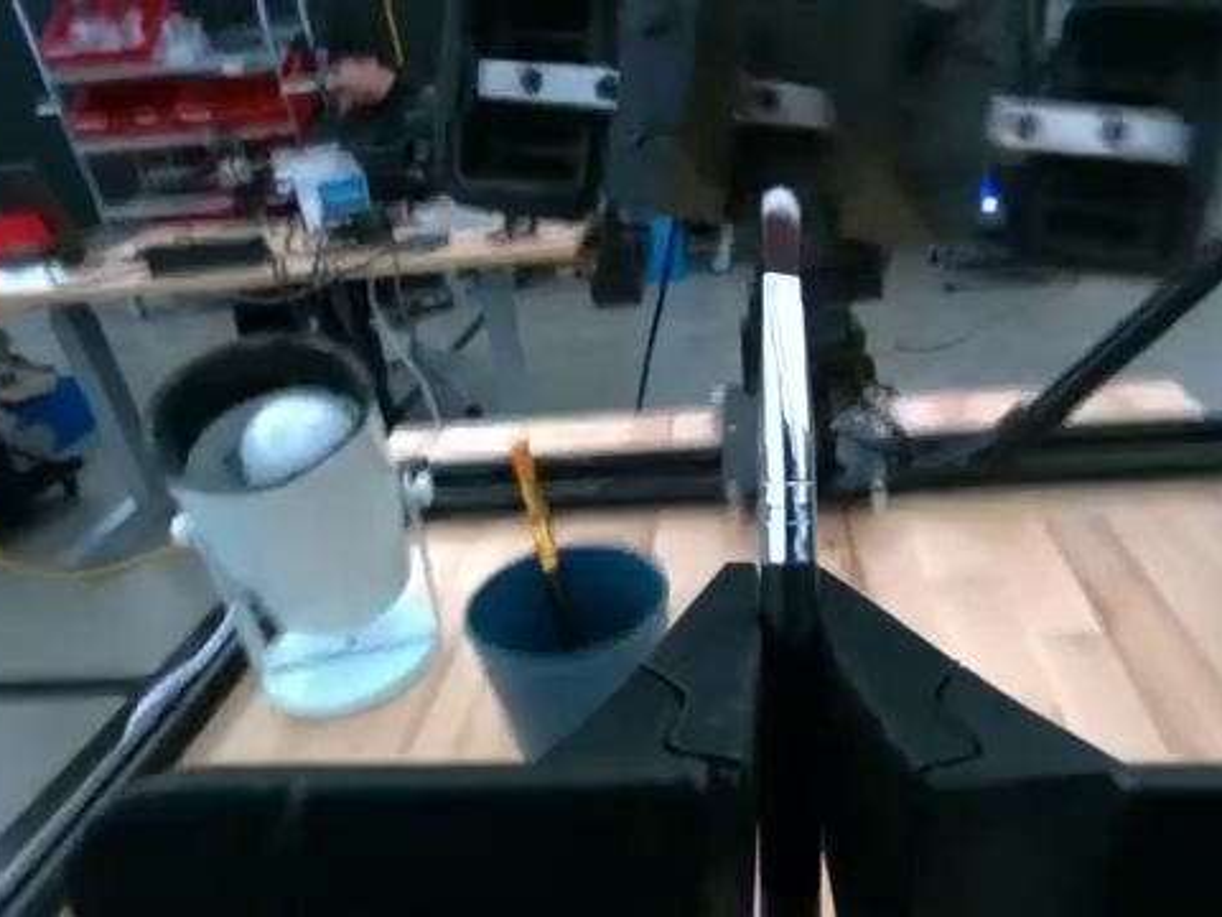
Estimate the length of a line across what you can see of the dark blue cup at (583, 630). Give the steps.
True span ≈ 8.0 cm
Endpoints: (491, 677), (666, 589)
Span in the image = √((666 - 491)² + (677 - 589)²) = 196 px
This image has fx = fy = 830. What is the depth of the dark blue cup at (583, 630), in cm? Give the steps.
Distance from the camera = focal length · true span / span in the image = 830 · 8.0 / 196 = 33.9 cm
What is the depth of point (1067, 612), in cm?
49.3
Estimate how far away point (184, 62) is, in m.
3.985
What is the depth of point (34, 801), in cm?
152.6
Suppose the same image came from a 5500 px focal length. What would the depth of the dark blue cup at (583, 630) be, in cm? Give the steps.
Distance from the camera = focal length · true span / span in the image = 5500 · 8.0 / 196 = 224.5 cm
